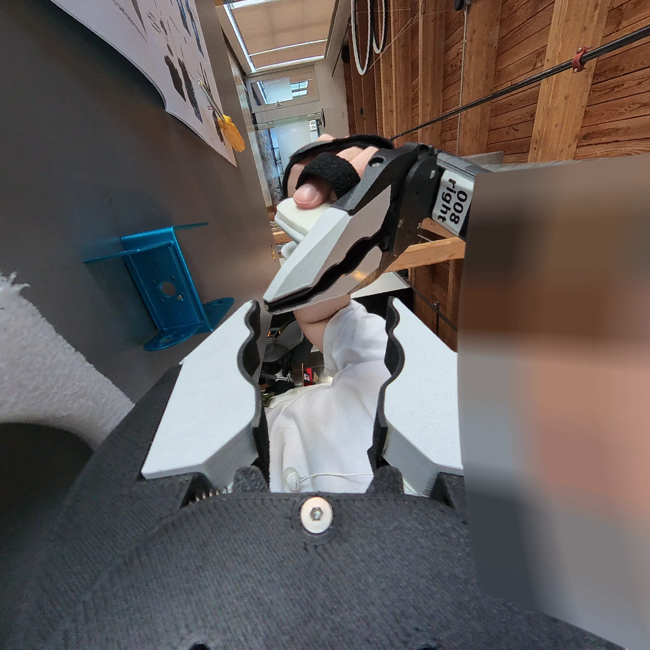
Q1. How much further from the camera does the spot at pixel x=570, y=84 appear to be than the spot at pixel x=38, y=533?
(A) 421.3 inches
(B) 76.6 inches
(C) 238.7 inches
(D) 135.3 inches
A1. B

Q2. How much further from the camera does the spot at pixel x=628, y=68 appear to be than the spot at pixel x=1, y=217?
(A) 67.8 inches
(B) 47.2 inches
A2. A

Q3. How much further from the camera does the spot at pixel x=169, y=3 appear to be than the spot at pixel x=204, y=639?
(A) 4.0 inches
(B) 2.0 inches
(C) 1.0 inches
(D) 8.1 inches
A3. D

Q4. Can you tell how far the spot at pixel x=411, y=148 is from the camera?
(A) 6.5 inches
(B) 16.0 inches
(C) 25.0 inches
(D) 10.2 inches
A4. A

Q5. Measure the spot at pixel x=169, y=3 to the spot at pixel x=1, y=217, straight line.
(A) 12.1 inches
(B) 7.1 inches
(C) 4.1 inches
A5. A

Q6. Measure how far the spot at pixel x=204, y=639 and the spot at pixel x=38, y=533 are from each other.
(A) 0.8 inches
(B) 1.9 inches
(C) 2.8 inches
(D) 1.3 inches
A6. C

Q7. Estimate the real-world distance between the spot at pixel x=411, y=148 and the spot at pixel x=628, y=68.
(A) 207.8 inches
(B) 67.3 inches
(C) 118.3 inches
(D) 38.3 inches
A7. C

